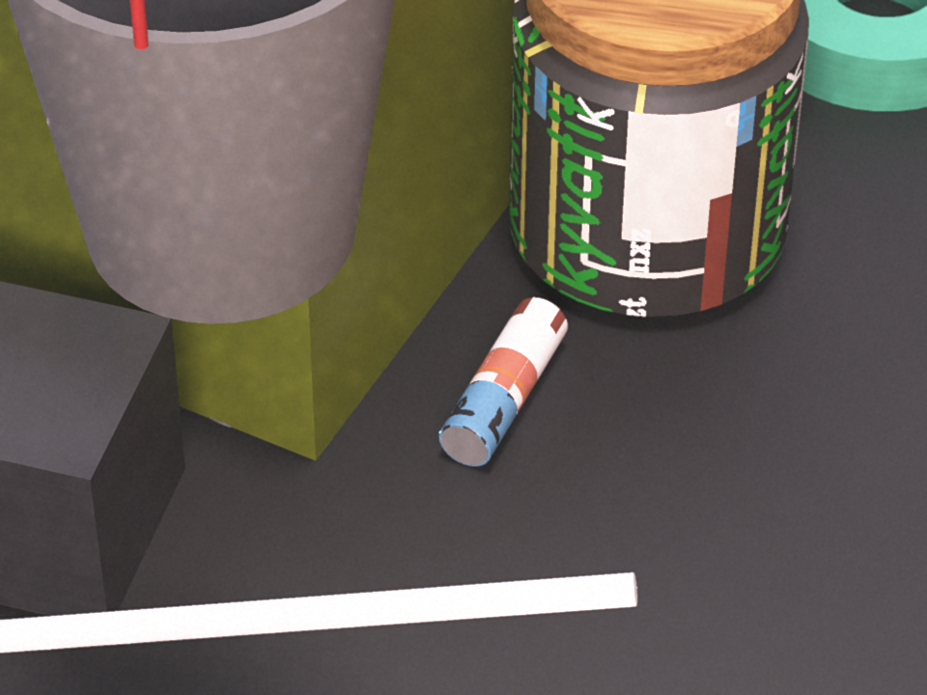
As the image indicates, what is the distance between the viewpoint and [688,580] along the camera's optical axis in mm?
756

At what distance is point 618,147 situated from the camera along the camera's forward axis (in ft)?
2.53

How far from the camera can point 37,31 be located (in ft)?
1.80

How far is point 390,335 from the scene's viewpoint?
0.80 m

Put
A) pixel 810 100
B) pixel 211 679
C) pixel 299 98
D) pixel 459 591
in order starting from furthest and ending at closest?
pixel 810 100 > pixel 211 679 > pixel 299 98 > pixel 459 591

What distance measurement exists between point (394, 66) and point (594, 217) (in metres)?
0.08

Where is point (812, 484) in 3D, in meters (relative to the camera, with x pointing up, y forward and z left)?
(-0.034, 0.778, -0.088)

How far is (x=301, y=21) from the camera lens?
1.760 ft

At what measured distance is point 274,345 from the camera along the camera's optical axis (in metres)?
0.76

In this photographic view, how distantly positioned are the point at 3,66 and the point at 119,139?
19.0cm

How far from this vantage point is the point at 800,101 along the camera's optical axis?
2.606 ft

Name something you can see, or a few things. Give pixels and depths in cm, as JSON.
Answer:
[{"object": "battery", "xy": [503, 382], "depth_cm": 78.3}]

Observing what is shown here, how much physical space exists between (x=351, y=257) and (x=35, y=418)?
90 mm

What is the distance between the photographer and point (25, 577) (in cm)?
73.9

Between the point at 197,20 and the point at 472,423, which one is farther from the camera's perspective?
the point at 472,423

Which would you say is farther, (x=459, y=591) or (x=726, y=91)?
(x=726, y=91)

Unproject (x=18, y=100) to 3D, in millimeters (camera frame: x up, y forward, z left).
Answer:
(60, 745, 107)

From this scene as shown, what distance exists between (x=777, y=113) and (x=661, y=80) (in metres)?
0.04
